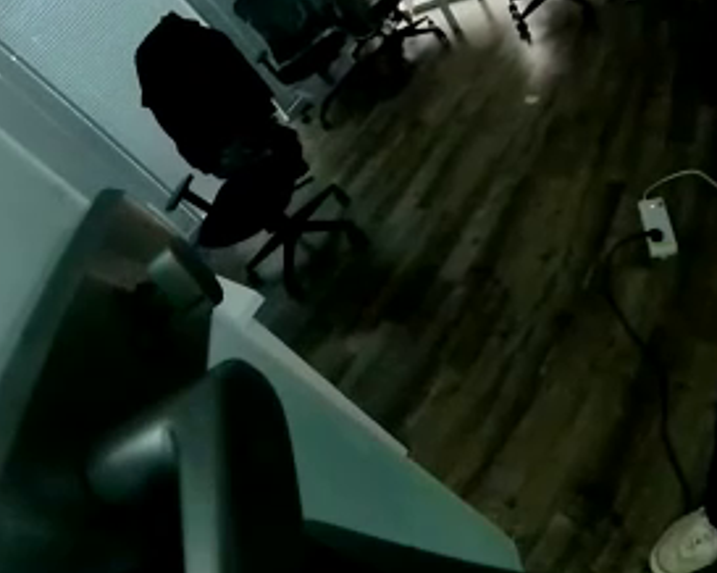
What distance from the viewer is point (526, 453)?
931 mm

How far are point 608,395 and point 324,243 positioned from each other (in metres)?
1.330

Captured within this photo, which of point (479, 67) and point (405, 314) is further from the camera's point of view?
point (479, 67)

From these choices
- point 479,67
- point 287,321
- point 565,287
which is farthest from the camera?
point 479,67

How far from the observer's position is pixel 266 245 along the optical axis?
200.2 centimetres

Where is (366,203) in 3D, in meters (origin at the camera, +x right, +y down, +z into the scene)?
(0.043, -0.396, 1.921)

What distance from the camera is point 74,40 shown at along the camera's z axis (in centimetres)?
196.6

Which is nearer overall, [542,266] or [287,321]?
[542,266]

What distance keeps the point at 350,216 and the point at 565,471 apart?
1399 mm

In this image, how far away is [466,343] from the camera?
47.63 inches

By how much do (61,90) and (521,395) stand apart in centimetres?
293.2

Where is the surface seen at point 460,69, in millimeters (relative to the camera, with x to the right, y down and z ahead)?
(639, -1263, 2263)

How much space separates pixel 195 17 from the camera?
8.309ft

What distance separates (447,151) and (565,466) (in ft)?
4.639

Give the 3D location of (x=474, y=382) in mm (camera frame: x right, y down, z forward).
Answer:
(331, 263, 1116)

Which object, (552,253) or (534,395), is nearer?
(534,395)

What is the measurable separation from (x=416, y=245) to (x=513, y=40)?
1564 millimetres

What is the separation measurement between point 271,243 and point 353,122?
111.5 cm

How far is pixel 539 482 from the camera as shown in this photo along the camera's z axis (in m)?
0.875

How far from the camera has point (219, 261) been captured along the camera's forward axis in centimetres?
236.8

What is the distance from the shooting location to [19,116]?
1.807 metres

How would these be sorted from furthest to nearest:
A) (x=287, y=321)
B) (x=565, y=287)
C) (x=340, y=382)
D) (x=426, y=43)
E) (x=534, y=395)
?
(x=426, y=43) > (x=287, y=321) > (x=340, y=382) > (x=565, y=287) > (x=534, y=395)

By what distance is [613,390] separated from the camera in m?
0.926
